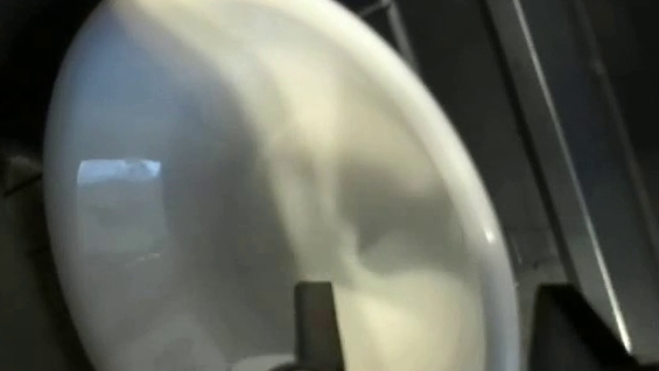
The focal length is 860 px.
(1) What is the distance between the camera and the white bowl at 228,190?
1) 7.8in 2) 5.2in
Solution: 1)
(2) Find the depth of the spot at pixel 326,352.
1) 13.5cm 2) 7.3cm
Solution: 1)
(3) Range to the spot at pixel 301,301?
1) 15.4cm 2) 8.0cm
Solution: 1)
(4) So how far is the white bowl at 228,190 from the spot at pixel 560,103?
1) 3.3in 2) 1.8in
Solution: 1)
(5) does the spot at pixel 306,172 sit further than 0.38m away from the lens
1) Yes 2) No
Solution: 2)
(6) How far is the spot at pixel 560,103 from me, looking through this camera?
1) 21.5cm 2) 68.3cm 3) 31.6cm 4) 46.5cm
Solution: 1)
